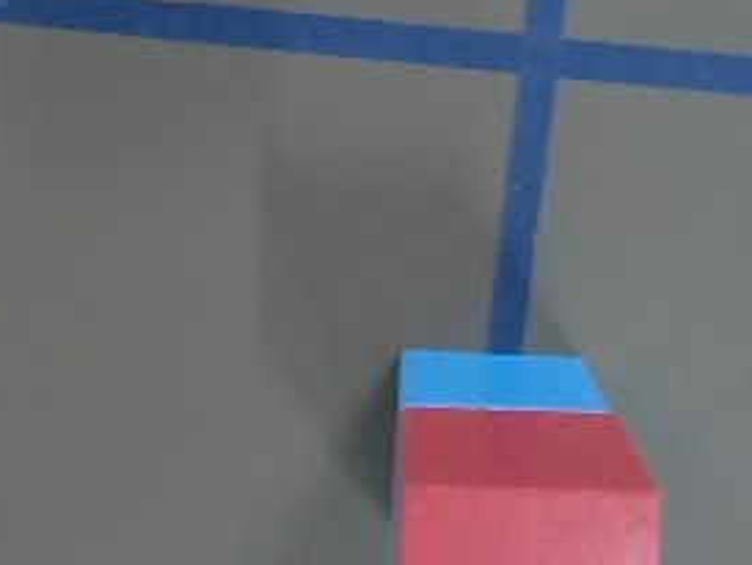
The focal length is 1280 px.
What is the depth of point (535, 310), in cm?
33.4
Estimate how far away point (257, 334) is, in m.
0.336
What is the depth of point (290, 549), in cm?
34.7
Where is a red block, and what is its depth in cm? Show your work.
Position in the image: (530, 511)
Endpoints: (398, 533), (659, 533)
Span in pixels = 659 - 398 = 261 px
True span ~ 4.9 cm
Depth = focal length * true span / span in pixels = 1280 * 4.9 / 261 = 24.0 cm
